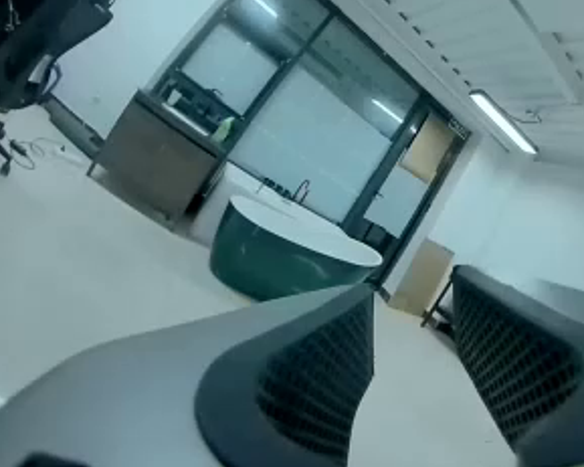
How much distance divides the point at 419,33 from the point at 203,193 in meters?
2.90

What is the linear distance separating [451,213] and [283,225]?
230.8 cm

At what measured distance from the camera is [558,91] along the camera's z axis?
189.1 centimetres

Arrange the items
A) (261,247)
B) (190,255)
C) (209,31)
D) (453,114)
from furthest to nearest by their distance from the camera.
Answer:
1. (453,114)
2. (209,31)
3. (190,255)
4. (261,247)

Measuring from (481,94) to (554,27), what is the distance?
116.9 cm

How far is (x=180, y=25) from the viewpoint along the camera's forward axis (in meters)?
2.47

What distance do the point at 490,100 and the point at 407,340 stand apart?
257.3cm

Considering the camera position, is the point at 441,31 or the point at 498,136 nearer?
the point at 441,31

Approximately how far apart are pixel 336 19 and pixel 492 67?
1.88 metres

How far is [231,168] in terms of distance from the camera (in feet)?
9.92

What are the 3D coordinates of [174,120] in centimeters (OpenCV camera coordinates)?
(-88.7, -75.5, 222.5)

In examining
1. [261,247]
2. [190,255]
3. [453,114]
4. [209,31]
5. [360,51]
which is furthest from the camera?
[453,114]

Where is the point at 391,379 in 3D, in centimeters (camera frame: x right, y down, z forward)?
(62.6, 107.6, 218.4)

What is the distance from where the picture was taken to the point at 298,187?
357.6cm

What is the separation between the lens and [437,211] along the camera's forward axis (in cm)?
373.5

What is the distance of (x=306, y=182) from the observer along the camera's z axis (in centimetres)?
347.2

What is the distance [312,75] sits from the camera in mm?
3123

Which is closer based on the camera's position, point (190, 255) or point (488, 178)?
point (190, 255)

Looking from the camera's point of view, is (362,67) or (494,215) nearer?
(362,67)

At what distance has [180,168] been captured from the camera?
7.765 ft

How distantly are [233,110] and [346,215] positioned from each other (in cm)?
178.6

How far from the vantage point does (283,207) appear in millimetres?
3405

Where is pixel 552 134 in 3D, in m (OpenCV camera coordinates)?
(3.057, -1.010, 2.619)
